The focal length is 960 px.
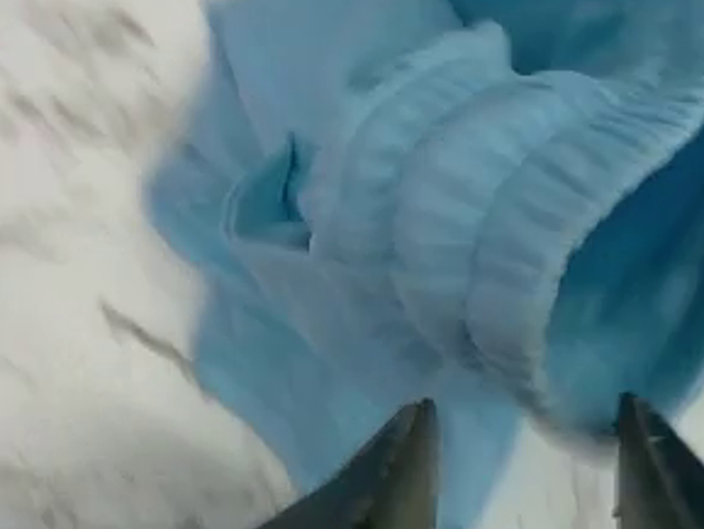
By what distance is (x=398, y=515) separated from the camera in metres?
0.097

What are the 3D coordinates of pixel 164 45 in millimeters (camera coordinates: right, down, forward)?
(-83, -99, 462)

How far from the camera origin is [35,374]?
444 millimetres

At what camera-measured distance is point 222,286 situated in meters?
0.404

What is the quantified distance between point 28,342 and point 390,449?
0.359 meters

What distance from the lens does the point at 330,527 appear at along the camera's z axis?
9.4cm

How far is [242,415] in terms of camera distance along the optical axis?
0.413 metres

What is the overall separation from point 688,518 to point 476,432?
28.5 cm

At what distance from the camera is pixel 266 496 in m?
0.404

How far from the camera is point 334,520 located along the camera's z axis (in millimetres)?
97

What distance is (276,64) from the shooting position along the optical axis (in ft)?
1.296

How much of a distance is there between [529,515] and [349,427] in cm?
8.0

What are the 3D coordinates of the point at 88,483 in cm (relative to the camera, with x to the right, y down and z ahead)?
(-10.9, 9.3, 42.7)

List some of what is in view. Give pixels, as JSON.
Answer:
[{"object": "folded waistband", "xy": [522, 179]}]

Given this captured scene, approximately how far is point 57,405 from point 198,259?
97 mm
